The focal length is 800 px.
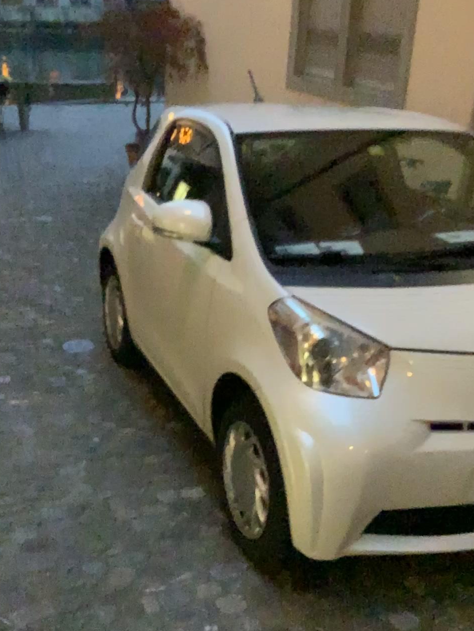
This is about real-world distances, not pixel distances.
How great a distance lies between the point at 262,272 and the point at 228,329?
0.24 m

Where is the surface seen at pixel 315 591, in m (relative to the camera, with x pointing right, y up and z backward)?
(0.26, -0.92, -2.65)

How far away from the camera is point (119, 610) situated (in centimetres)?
250

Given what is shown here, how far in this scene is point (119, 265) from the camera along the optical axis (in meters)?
4.20

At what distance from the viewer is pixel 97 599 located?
2.55m

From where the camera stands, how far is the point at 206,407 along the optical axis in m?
3.19

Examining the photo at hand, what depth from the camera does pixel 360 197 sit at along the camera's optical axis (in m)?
4.40

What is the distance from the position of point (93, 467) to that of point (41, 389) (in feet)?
2.91

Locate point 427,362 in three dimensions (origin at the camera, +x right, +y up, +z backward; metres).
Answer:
(0.59, -0.15, -2.49)

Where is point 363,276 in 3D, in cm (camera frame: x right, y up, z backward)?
(45, 14, -285)

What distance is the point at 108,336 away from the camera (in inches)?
177

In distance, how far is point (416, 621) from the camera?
100 inches

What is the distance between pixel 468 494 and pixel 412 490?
8.2 inches

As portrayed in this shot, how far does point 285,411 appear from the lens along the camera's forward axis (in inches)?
97.0

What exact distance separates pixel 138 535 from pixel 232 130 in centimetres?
180

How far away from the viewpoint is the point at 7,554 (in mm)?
2754

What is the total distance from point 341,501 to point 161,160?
2.22 metres
